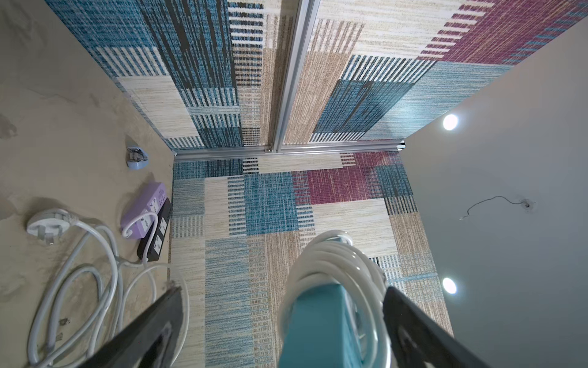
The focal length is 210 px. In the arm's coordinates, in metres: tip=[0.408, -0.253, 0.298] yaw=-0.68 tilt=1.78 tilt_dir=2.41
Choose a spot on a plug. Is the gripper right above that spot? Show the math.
Plug: at (48, 223)
Where the gripper would land: left of the image
Gap right in the image ≈ -0.188 m, after correcting for the viewing angle (in raw pixels, the point is right of the landing spot)
Gap up in the image ≈ 0.073 m
Image right, in the arm's axes = (cos(yaw), sin(yaw)) = (cos(-0.68), sin(-0.68)) = (0.778, -0.629)
Image up, in the arm's axes = (-sin(yaw), cos(yaw)) = (0.629, 0.778)
Move = gap right × image right + gap up × image up = -0.188 × (0.778, -0.629) + 0.073 × (0.629, 0.778) = (-0.100, 0.175) m
Target = tip + move = (0.408, -0.253) + (-0.100, 0.175) = (0.308, -0.078) m
Distance to move = √((-0.100)² + 0.175²) = 0.202 m
Lined up (within 0.02 m)? 0.202 ≥ 0.02, so no
